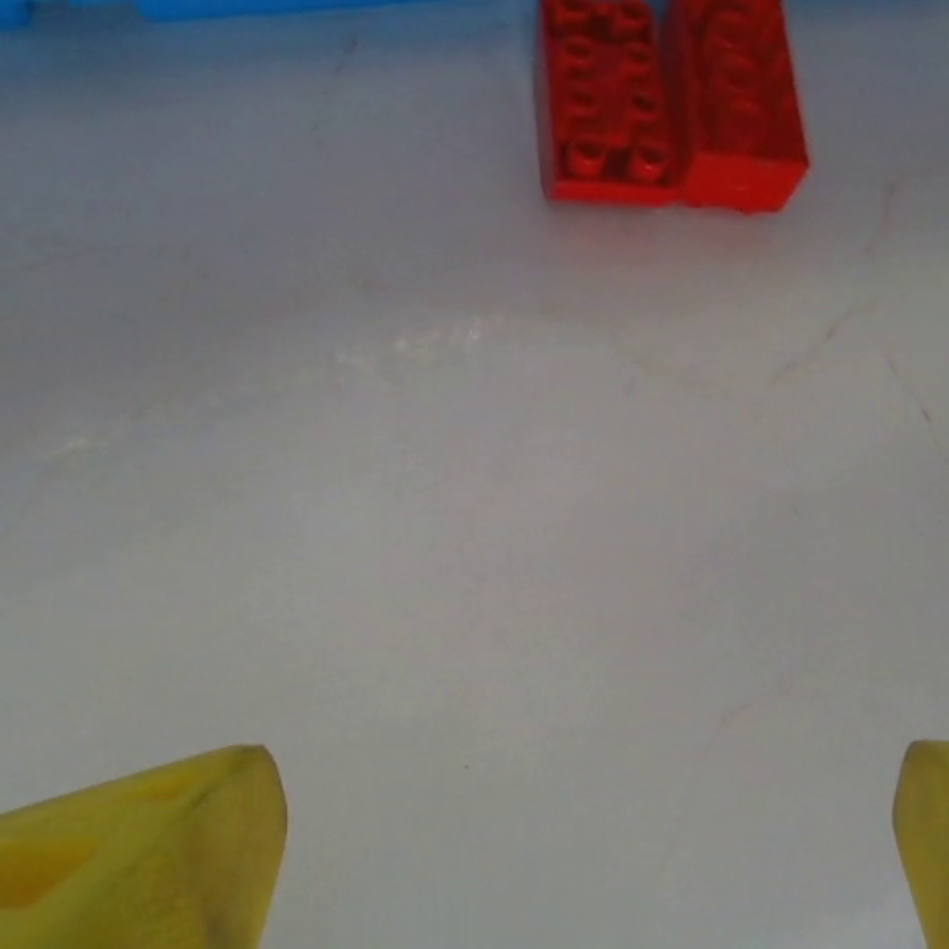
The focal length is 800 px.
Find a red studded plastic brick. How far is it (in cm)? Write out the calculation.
Location: (730, 80)
Edge pixels: (674, 111), (794, 97)
Apparent size = sqrt((794 - 674)^2 + (111 - 97)^2) = 121 px
Actual size: about 3.4 cm
Distance from the camera = focal length * actual size / apparent size = 800 * 3.4 / 121 = 22.5 cm
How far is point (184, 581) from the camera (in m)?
0.166
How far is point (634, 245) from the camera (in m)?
0.218
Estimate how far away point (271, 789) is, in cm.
9.3
